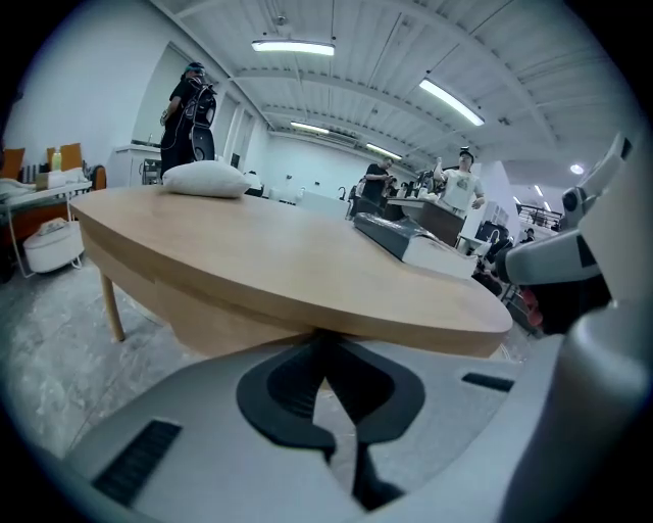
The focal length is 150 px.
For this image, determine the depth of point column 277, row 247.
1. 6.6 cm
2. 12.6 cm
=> 2.
